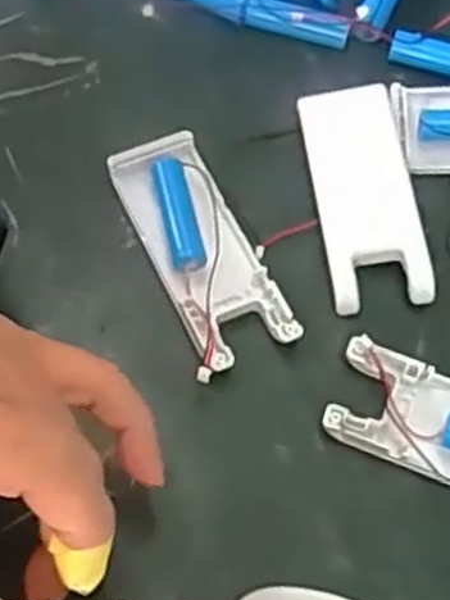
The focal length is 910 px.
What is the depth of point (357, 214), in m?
0.377
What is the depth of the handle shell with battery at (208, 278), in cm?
37.7
